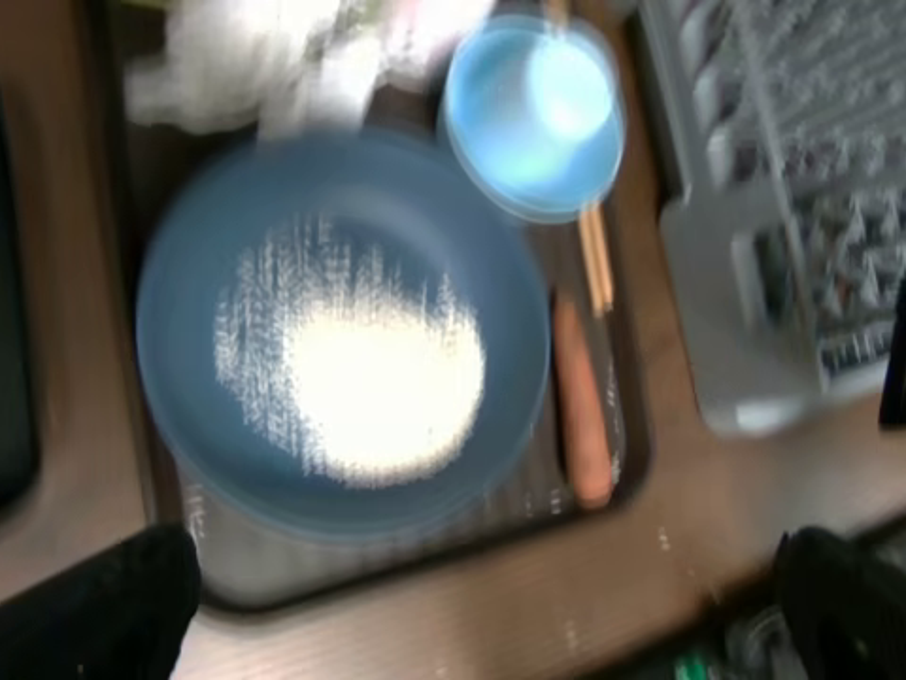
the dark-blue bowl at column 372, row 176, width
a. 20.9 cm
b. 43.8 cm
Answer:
a
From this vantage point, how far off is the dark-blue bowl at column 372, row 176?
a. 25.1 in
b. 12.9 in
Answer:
b
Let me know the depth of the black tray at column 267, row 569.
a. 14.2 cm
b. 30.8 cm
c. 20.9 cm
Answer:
b
